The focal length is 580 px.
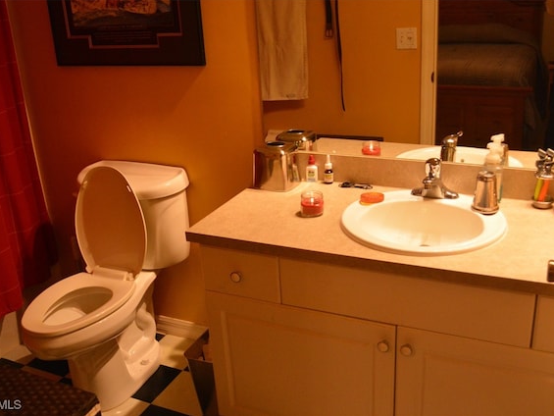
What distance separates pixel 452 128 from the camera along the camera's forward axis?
184cm

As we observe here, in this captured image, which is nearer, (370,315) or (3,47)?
(370,315)

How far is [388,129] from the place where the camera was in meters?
1.92

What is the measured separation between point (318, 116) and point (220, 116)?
37cm

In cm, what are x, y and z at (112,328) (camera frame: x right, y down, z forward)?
(-57, 42, 201)

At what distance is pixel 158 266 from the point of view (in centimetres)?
226

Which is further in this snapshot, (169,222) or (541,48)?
(169,222)

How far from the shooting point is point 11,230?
7.82 feet

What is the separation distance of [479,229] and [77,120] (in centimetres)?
164

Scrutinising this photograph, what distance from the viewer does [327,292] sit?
62.4 inches

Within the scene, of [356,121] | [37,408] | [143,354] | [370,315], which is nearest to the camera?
[37,408]

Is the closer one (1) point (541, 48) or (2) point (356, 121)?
(1) point (541, 48)

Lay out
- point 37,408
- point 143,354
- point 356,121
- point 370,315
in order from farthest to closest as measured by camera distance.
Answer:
1. point 143,354
2. point 356,121
3. point 370,315
4. point 37,408

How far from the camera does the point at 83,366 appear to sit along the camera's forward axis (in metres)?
2.14

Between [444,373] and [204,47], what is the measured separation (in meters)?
1.33

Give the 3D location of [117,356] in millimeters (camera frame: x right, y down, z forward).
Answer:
(-599, 556, 2177)

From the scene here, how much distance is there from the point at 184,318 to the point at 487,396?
1.41 meters

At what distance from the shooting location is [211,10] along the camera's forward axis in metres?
2.01

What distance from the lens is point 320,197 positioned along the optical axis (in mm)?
1767

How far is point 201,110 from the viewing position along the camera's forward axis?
216cm

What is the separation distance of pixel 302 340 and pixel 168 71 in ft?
3.68

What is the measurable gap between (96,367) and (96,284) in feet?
1.00

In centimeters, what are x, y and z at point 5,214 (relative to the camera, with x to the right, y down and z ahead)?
(-110, 3, 234)
